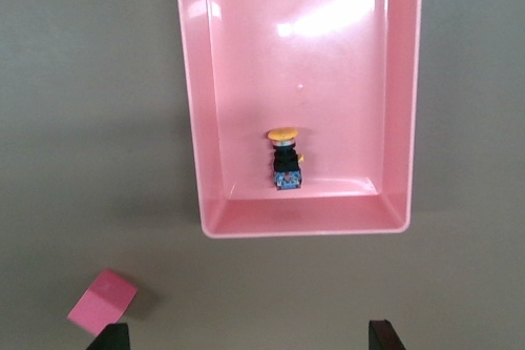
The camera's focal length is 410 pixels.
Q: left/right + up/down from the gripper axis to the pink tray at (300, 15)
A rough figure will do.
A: Right 2 inches, up 9 inches.
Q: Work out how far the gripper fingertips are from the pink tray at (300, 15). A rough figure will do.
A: 17 inches.
